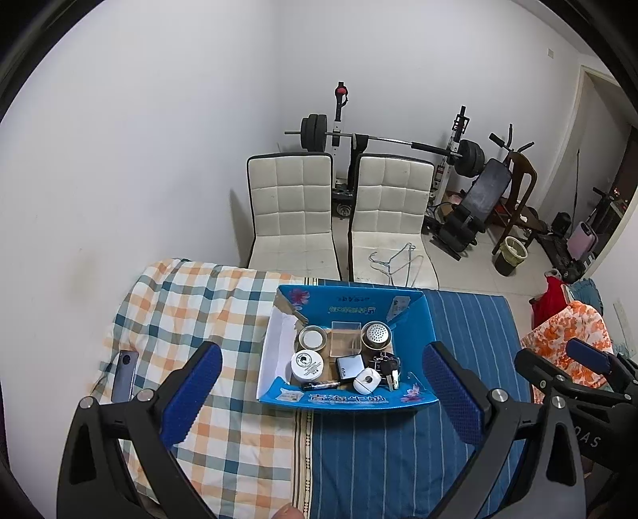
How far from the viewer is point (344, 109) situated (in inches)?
66.02

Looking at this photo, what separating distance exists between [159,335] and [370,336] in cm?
51.2

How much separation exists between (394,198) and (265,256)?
678mm

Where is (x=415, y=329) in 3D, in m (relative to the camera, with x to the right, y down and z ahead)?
(0.205, 0.126, 0.487)

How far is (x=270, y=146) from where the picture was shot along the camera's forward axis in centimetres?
160.6

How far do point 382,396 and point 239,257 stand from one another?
3.831 feet

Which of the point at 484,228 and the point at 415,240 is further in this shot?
the point at 484,228

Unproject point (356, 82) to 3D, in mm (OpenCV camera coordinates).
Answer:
(289, -1490, 1505)

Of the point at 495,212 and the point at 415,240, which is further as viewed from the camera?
the point at 495,212

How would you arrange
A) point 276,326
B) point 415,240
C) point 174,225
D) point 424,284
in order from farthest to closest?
point 415,240 → point 424,284 → point 174,225 → point 276,326

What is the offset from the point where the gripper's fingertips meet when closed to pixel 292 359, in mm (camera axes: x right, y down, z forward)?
(-55, 145, 338)

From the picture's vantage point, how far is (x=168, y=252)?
2.355ft

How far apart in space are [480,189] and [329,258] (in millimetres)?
1409

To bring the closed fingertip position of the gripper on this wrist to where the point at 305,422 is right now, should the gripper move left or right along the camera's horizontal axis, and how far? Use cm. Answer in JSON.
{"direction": "left", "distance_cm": 2.9}

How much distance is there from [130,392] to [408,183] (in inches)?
51.36

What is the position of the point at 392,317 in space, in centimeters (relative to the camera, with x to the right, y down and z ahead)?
(16.7, 10.8, 54.0)

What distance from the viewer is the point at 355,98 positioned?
160.0 cm

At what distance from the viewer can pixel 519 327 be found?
1294 mm

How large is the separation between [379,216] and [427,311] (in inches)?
31.19

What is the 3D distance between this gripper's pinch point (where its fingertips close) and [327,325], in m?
0.44

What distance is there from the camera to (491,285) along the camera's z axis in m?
1.54

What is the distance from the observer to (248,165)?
38.48 inches

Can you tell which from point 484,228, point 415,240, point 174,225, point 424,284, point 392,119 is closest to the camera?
point 174,225

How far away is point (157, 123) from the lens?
51.6 cm

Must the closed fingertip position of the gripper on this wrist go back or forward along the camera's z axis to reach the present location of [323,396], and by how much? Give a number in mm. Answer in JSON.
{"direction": "forward", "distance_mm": 293}

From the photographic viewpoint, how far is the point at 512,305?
1420 millimetres

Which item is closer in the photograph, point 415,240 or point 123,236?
point 123,236
